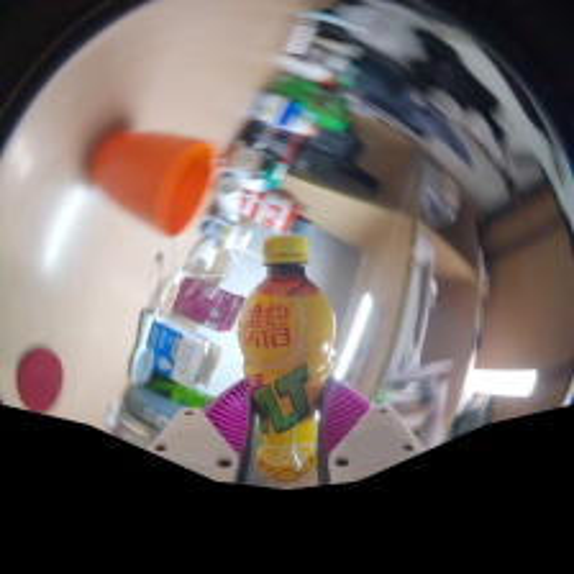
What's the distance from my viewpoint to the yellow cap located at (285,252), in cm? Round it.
11 centimeters
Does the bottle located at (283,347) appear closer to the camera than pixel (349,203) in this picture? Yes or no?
Yes
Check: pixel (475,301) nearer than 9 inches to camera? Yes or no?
No
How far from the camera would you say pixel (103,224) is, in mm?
156 millimeters
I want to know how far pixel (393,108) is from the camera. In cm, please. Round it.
44 centimeters
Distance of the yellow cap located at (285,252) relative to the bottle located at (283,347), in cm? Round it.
5 centimeters
